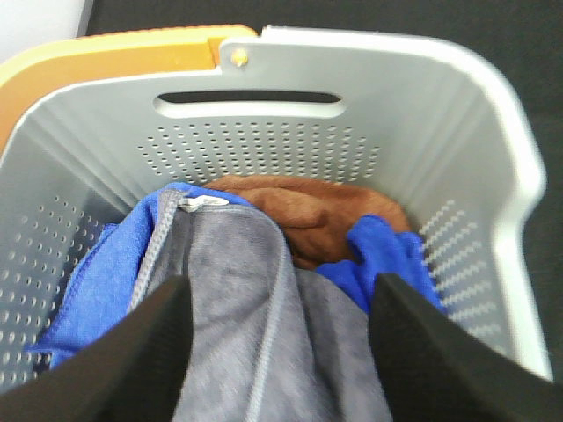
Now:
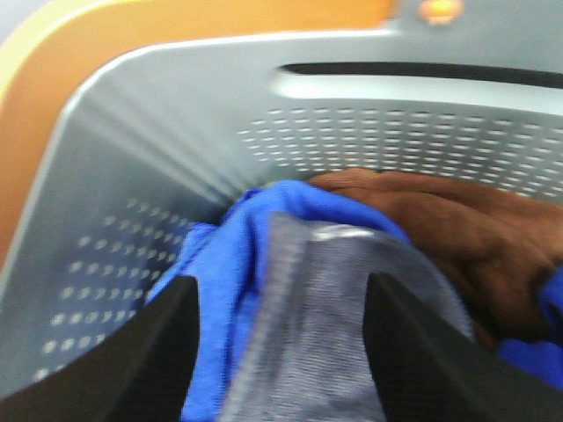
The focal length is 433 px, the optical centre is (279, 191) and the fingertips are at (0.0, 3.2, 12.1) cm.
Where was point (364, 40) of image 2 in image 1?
[206, 77]
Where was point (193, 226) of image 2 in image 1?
[105, 227]
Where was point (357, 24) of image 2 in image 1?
[200, 67]
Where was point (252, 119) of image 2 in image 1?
[145, 136]
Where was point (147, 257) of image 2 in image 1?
[69, 244]
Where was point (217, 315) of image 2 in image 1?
[124, 271]
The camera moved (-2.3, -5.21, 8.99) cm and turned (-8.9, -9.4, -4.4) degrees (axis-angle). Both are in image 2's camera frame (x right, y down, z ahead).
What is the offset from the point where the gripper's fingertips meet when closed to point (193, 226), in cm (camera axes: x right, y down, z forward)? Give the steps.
In image 1: (105, 227)
Lens distortion: small
Without the rotation = (105, 227) rotated by (8.9, 9.4, 4.4) degrees = (183, 149)
Disparity in y = 149 - 226 = -77 px
Pixels from centre = 149 - 191 = -42 px
Depth = (focal length · move down - pixels from centre · move ahead) / disparity = (433 · (-5.21) - (-42) · 8.99) / (-77) = (-2255.93 - (-377.58)) / (-77) = -1878.35 / (-77) = 24.4 cm
Right of the camera = (x - centre x) · depth / focal length = (193 - 279) · 24.4 / 433 = -4.8 cm
Down from the camera = (y - centre y) · depth / focal length = (226 - 191) · 24.4 / 433 = 2.0 cm
From the fingertips = (right, down, depth) - fingertips = (-4.8, 2.0, 24.4) - (0.0, 3.2, 12.1) = (-4.8, -1.2, 12.3) cm
If I closed now, would that point be between the fingertips? no
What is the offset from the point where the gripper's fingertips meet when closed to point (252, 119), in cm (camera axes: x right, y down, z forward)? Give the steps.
In image 1: (145, 136)
Lens distortion: small
Without the rotation = (145, 136) rotated by (8.9, 9.4, 4.4) degrees = (224, 61)
Disparity in y = 61 - 119 = -58 px
Pixels from centre = 61 - 191 = -130 px
Depth = (focal length · move down - pixels from centre · move ahead) / disparity = (433 · (-5.21) - (-130) · 8.99) / (-58) = (-2255.93 - (-1168.7)) / (-58) = -1087.23 / (-58) = 18.7 cm
Right of the camera = (x - centre x) · depth / focal length = (252 - 279) · 18.7 / 433 = -1.2 cm
Down from the camera = (y - centre y) · depth / focal length = (119 - 191) · 18.7 / 433 = -3.1 cm
From the fingertips = (right, down, depth) - fingertips = (-1.2, -3.1, 18.7) - (0.0, 3.2, 12.1) = (-1.2, -6.3, 6.6) cm
If I closed now, would that point be between the fingertips? no
